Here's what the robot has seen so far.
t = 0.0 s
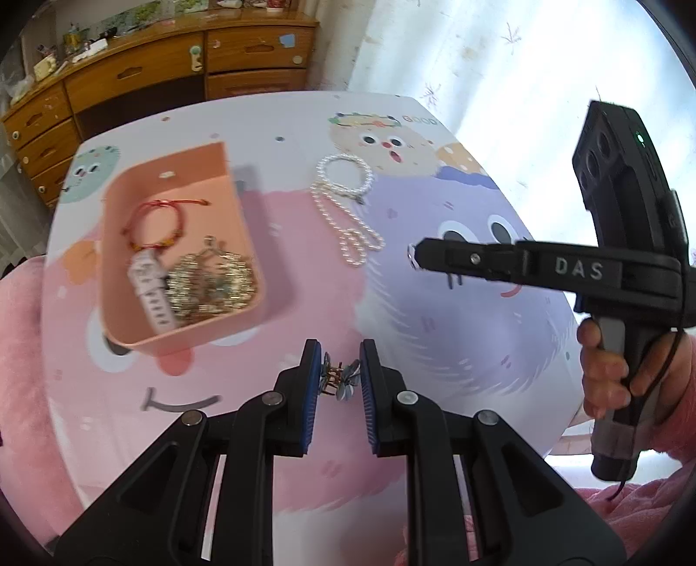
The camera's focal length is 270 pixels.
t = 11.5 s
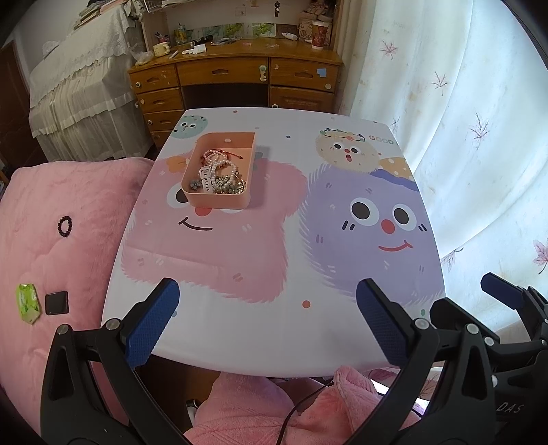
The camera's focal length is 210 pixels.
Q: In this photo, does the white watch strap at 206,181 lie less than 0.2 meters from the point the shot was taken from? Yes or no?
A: no
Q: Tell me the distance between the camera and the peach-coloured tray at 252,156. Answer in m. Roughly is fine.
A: 0.41 meters
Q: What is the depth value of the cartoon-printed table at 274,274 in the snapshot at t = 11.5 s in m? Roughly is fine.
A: 0.34 meters
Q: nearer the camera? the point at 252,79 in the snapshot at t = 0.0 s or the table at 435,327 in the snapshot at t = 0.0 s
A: the table at 435,327 in the snapshot at t = 0.0 s
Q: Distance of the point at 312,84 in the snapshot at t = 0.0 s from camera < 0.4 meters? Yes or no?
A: no
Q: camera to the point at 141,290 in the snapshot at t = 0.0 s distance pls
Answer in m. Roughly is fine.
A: 0.14 meters
